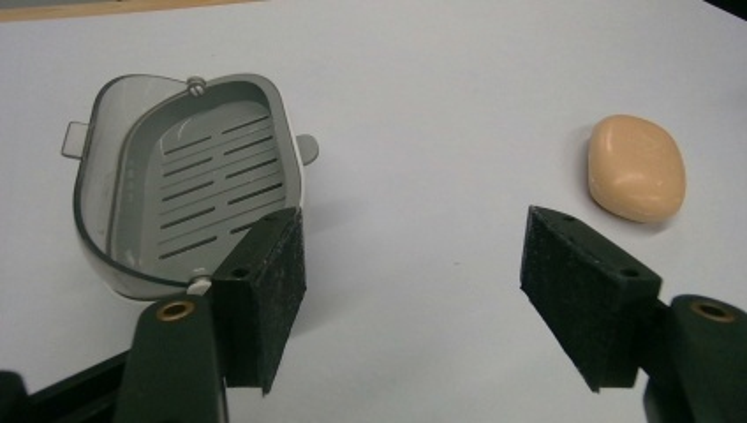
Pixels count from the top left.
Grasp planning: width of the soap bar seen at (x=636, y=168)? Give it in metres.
0.058 m

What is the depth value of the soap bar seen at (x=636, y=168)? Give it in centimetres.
23.1 cm

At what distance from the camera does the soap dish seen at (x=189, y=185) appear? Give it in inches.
7.2 in

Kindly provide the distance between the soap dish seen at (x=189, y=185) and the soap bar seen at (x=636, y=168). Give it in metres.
0.253 m

